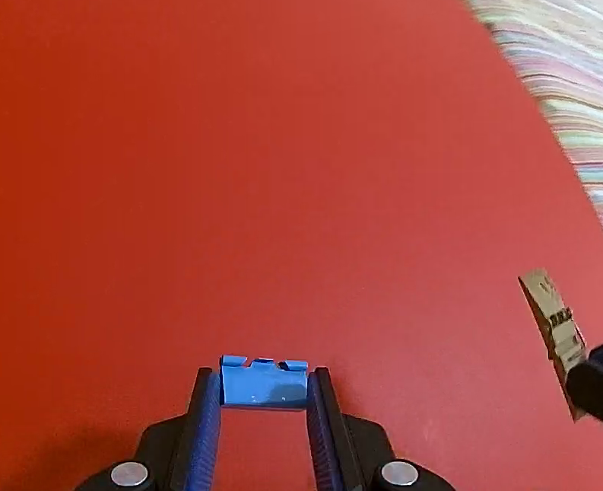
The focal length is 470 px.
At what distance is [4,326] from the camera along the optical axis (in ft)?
0.617

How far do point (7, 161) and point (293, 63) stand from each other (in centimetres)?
20.5

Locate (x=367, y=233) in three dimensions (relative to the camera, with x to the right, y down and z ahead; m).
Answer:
(0.037, -0.007, 0.264)

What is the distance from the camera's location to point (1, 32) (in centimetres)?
28.1

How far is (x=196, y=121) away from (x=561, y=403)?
282 mm

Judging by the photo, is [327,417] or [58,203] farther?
[58,203]

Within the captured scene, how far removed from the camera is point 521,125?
1.183 ft

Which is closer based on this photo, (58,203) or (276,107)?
(58,203)

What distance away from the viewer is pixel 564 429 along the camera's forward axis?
23.4 centimetres

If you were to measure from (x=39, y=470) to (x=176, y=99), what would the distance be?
22.7 cm

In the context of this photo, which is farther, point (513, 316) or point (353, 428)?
point (513, 316)

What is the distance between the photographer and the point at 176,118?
0.892 feet

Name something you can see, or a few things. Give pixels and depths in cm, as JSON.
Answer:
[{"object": "small blue plastic clip", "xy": [264, 382], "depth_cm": 12.4}]

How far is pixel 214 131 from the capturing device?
27.4cm

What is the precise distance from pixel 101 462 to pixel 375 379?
13.5cm

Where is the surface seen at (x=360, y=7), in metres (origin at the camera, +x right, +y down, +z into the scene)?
(0.057, -0.218, 0.389)

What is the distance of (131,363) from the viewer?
0.197 m

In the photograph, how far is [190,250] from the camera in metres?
0.232
